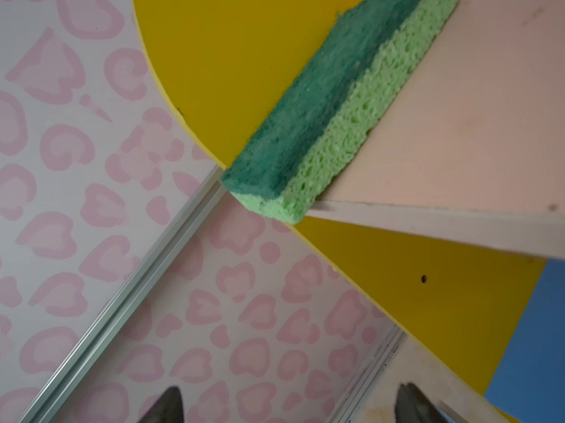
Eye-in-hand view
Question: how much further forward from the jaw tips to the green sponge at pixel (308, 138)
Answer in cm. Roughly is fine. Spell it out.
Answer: six centimetres

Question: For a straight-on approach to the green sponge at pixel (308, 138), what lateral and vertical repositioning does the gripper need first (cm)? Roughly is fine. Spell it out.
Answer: one centimetre right / six centimetres up

